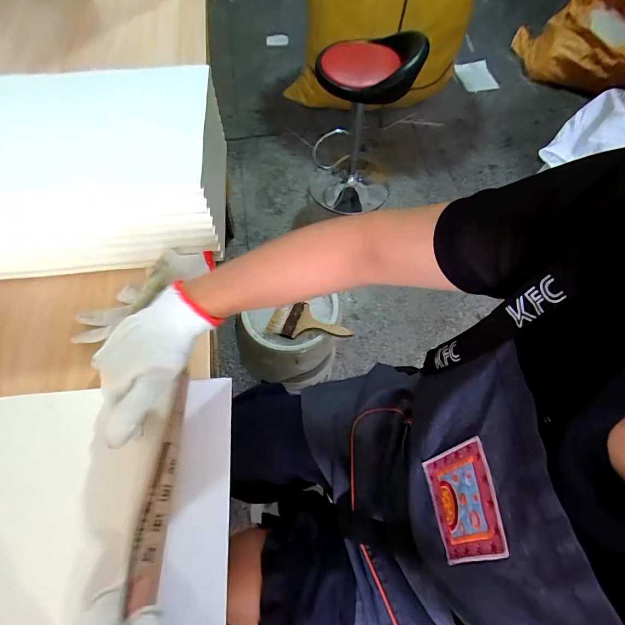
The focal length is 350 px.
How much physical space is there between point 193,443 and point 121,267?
0.26 metres

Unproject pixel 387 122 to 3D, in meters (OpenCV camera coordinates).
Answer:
(0.445, -1.124, 2.079)

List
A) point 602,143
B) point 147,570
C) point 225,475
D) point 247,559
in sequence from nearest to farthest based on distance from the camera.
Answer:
point 147,570, point 225,475, point 247,559, point 602,143

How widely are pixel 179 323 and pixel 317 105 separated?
86.61 inches

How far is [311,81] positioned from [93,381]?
214.6 centimetres

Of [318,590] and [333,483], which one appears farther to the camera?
[333,483]

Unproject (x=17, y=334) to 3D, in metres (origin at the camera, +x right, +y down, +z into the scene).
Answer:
(-0.386, 0.029, 0.459)

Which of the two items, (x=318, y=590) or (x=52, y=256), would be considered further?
(x=52, y=256)

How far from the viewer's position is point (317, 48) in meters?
1.81

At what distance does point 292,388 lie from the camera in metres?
1.02

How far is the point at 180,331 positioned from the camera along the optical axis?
1.029 feet

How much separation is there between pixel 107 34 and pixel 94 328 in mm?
1028

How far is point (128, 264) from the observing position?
483 mm

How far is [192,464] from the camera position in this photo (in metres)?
0.39

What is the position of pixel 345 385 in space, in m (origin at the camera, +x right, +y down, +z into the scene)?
(0.054, 0.121, 0.579)

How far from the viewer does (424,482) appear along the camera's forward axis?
1.103 feet

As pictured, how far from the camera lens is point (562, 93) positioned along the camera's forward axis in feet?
6.62

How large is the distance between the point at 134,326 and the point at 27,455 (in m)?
0.22

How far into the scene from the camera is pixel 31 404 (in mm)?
402

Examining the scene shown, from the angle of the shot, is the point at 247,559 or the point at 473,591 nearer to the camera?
the point at 473,591

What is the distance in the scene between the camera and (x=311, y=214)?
1.66 metres

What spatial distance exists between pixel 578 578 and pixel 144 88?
0.72 m

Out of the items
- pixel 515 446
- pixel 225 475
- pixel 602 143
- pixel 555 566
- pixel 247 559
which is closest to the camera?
pixel 555 566
